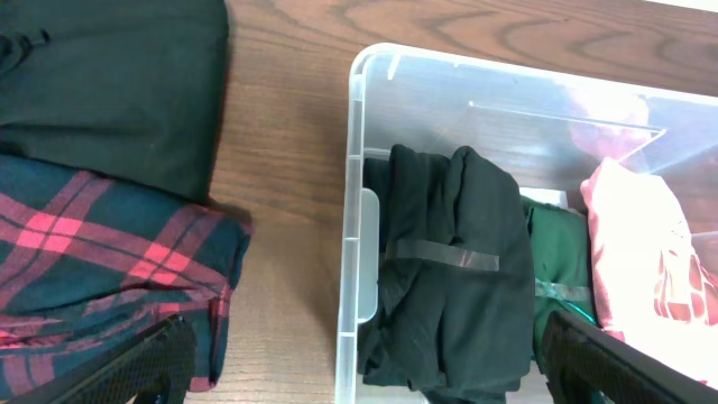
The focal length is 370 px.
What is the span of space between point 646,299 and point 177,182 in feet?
1.291

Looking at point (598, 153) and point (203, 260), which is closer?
point (203, 260)

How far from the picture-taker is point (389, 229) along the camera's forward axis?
24.7 cm

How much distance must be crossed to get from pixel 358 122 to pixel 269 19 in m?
0.249

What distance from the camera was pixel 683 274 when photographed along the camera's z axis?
31.4 centimetres

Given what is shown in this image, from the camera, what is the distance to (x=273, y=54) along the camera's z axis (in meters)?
0.385

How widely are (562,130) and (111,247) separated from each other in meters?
0.378

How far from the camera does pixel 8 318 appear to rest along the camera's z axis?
0.765ft

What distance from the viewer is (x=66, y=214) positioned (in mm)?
255

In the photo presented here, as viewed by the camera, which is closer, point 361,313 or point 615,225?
point 361,313

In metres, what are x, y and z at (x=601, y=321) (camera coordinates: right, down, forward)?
(0.195, 0.097, 0.292)

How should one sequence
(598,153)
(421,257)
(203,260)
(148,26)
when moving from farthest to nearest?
(598,153), (148,26), (203,260), (421,257)

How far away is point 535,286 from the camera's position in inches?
11.88

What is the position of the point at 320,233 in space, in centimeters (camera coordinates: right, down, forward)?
(-3.8, 2.9, 33.7)

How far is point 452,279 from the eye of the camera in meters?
0.247

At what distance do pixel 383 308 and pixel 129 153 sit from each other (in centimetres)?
22.6

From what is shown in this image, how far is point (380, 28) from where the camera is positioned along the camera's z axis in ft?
1.380

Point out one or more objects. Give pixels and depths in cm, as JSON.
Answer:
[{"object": "black garment", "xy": [112, 77], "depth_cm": 29.3}, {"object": "plaid shirt", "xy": [101, 269], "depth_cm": 25.0}]
